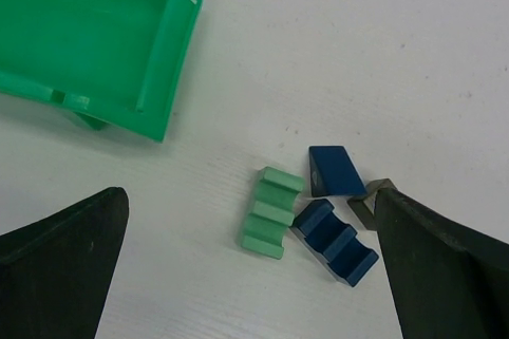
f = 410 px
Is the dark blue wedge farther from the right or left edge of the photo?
Left
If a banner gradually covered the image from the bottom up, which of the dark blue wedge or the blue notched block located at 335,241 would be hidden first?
The blue notched block
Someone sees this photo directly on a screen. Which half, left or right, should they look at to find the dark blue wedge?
Right
